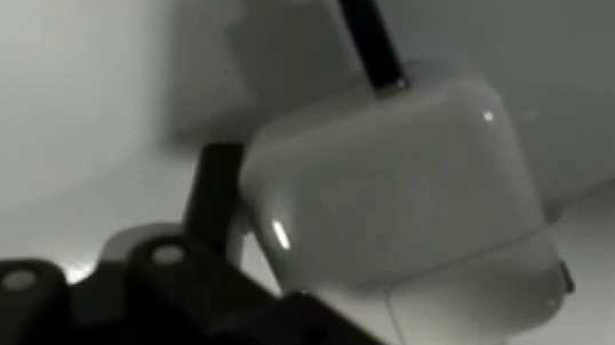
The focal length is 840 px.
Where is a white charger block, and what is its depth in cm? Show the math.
Location: (383, 179)
Endpoints: (274, 270), (531, 182)
Span in the image = sqrt((531 - 274)**2 + (270 - 182)**2) = 272 px
True span ~ 4.4 cm
Distance from the camera = focal length * true span / span in the image = 840 * 4.4 / 272 = 13.6 cm
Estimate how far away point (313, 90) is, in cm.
15.9
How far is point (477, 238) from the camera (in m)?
0.135
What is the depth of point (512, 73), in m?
0.159
